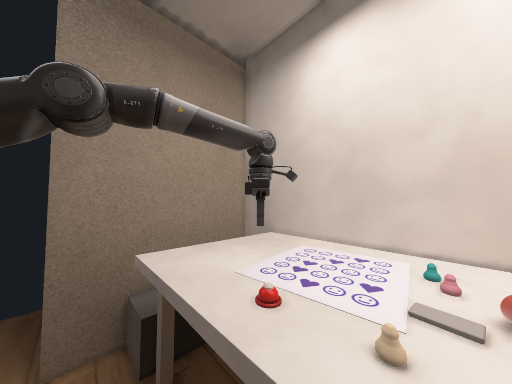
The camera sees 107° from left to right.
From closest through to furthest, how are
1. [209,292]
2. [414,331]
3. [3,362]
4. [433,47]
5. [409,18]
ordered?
1. [414,331]
2. [209,292]
3. [433,47]
4. [409,18]
5. [3,362]

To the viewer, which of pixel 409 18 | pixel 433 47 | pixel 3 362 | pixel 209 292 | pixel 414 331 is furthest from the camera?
pixel 3 362

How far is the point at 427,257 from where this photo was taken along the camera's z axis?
1.013 meters

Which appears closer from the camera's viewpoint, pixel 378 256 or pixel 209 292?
pixel 209 292

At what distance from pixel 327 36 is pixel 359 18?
227mm

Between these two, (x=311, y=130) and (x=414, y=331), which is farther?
(x=311, y=130)

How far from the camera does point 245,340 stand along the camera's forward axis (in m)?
0.408

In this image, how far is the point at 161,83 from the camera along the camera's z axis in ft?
4.964

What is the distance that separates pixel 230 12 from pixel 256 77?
561 millimetres

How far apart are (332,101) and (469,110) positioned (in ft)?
2.411

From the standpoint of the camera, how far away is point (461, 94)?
0.942 m

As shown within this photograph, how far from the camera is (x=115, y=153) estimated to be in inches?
50.96

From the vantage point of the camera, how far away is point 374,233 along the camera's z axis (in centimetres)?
119.3

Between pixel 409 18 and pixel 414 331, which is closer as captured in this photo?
pixel 414 331

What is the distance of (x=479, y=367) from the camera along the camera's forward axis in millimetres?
346

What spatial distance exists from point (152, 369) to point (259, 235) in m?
1.046

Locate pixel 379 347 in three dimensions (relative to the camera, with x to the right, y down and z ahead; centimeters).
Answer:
(23.8, 29.9, 36.5)

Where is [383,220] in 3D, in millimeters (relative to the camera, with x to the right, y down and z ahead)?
(780, 174, 1161)

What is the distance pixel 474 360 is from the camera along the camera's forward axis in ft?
1.185

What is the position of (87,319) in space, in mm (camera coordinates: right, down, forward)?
(-1045, 791, 1176)

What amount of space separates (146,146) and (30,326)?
1719 millimetres

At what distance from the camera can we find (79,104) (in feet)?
1.027

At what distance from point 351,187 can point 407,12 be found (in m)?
1.062
